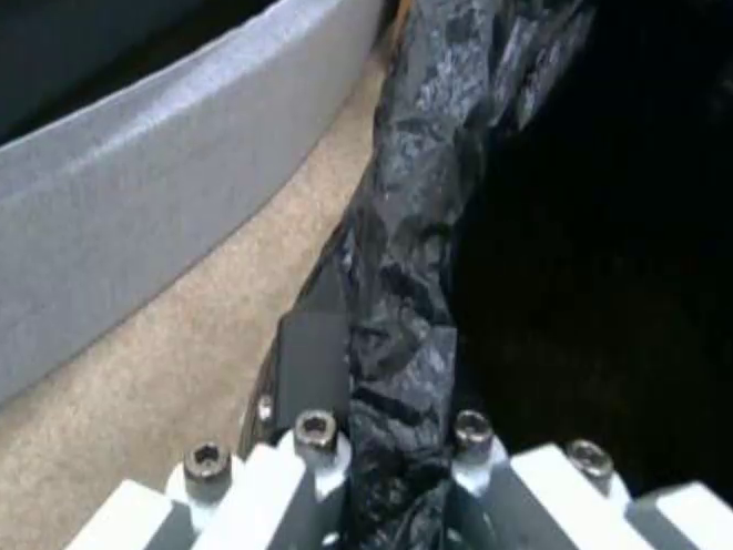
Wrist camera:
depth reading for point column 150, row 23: 485 millimeters
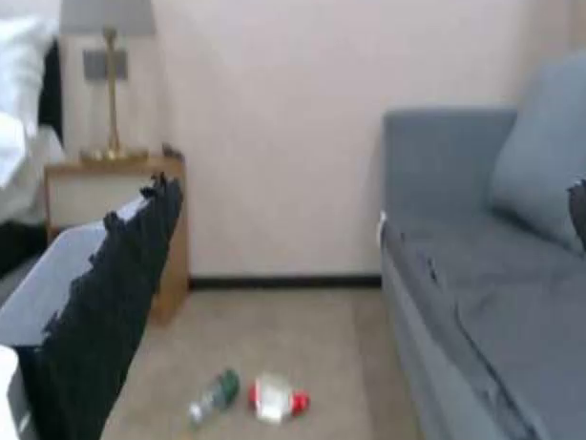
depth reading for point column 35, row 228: 1695 millimeters
